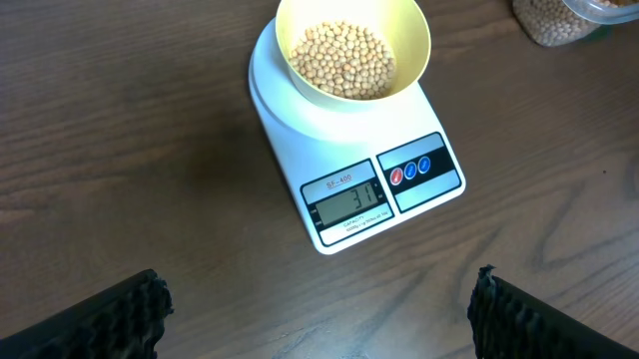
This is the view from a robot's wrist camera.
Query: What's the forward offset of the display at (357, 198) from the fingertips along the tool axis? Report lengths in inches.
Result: 6.7 inches
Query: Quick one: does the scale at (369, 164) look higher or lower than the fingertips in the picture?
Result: higher
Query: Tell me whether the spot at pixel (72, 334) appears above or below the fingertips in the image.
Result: below
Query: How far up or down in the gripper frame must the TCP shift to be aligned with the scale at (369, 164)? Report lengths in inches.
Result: 1.6 inches down
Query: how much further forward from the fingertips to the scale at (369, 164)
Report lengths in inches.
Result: 7.4 inches
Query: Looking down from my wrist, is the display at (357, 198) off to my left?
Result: no
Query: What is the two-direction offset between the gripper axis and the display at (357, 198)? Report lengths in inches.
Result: 1.2 inches to the right, 2.5 inches down
